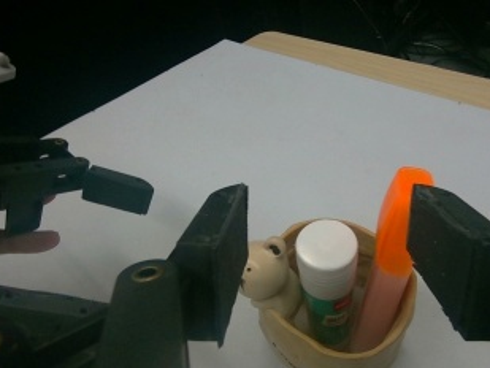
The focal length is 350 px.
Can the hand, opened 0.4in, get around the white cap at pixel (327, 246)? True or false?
False.

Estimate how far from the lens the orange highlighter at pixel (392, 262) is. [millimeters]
140mm.

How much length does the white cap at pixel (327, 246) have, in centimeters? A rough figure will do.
3cm.

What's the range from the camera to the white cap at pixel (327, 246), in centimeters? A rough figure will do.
14cm.

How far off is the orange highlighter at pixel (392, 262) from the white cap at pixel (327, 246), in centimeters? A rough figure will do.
3cm.

